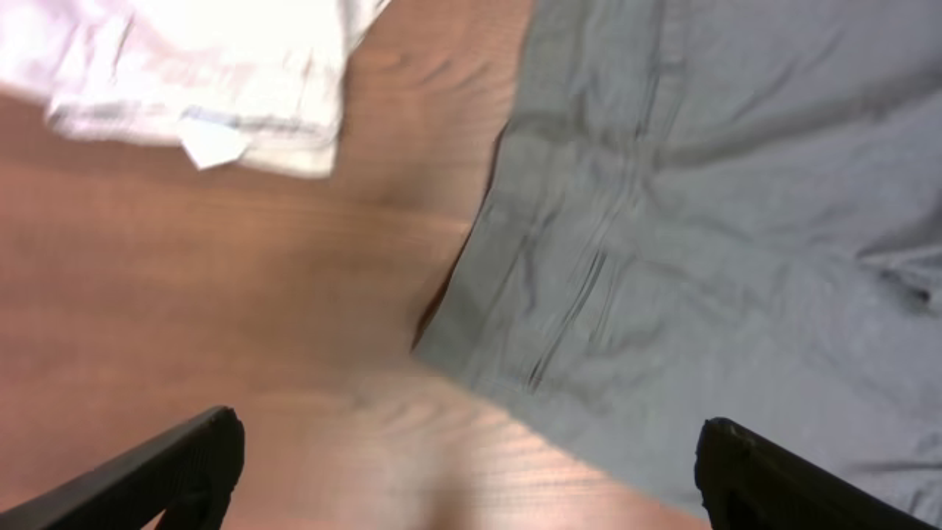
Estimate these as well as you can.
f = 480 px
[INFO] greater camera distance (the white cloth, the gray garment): the gray garment
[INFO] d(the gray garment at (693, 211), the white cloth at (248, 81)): 0.35 meters
